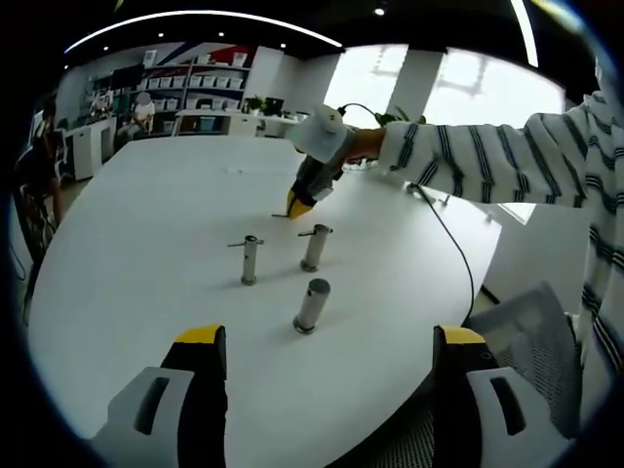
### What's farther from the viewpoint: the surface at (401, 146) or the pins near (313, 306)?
The surface at (401, 146).

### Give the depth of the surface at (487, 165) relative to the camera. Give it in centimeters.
It's 19.8 cm away.

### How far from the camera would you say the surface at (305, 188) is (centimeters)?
33.7 cm, roughly.

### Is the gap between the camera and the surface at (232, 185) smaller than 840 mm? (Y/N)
Y

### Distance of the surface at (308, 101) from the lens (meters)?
I'd estimate 4.226 m.

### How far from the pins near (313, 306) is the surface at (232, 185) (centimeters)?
~36.9 cm

